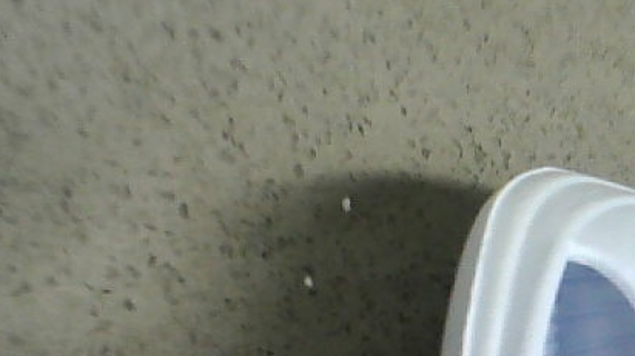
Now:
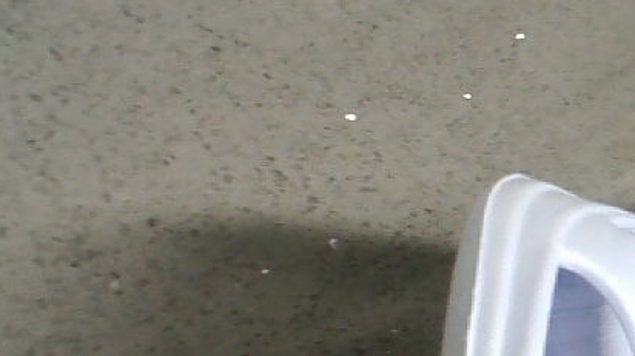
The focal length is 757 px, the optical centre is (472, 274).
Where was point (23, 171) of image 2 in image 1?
[212, 136]
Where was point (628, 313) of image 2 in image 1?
moved
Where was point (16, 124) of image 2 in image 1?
[205, 75]
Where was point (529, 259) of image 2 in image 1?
moved
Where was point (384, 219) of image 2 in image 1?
hidden
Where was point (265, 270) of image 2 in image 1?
hidden
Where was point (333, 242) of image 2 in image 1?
hidden
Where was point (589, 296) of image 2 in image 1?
moved
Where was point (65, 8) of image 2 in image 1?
out of view
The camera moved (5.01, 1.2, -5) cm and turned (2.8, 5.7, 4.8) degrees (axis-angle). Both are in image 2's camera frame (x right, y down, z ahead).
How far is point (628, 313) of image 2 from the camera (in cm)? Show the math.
In image 1: it moved, so can't triangulate
Depth ≈ 14.3 cm
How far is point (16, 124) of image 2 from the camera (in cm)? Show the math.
In image 1: (205, 75)
Lens distortion: small
Corrected for the turn = (205, 75) rotated by (-2.8, -5.7, -4.8) degrees = (106, 133)
Parallax in x = 106 - 16 = 90 px
Pixels from centre = 106 - 472 = -366 px
Depth = (focal length × move right - pixels from centre × move ahead) / parallax = (757 × 5.01 - (-366) × (-5)) / 90 = (3792.57 - 1830) / 90 = 1962.57 / 90 = 21.8 cm
